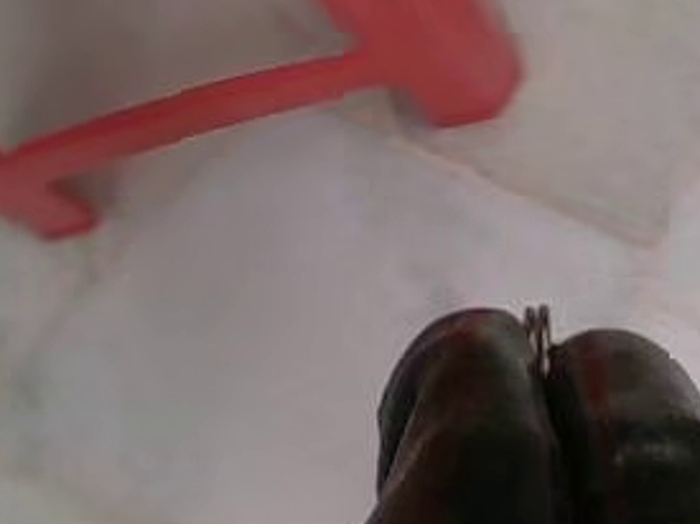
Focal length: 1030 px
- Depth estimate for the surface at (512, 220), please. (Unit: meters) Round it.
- 0.63 meters
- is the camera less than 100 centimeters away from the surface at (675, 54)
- yes
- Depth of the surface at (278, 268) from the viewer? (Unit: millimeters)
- 652 millimeters
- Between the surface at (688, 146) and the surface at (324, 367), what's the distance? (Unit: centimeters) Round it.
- 26 centimeters
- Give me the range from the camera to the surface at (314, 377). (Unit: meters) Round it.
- 0.64 meters
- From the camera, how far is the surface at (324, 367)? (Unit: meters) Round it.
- 0.64 meters
